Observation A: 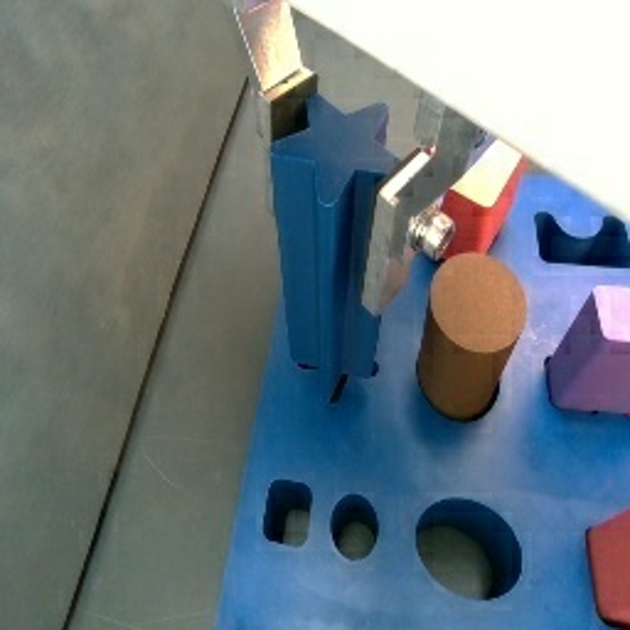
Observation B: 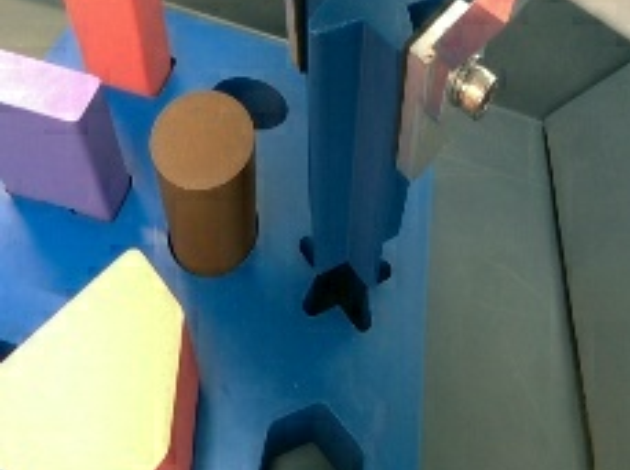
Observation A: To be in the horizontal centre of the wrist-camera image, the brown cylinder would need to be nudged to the left.
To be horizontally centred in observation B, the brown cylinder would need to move right.
